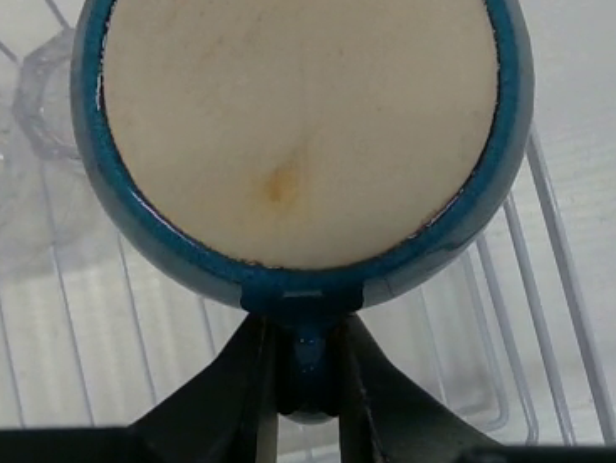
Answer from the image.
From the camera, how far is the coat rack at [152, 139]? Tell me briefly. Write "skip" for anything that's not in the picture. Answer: skip
Give a pixel on a blue mug, and its distance along the optical axis in mm. Write "skip" for anything that's not in the picture. Answer: [299, 74], 101 millimeters
So how far away from us is the dish rack at [551, 259] in this picture? Tell me briefly. Write "skip" for anything that's not in the picture. Answer: Somewhere near 278 millimeters.
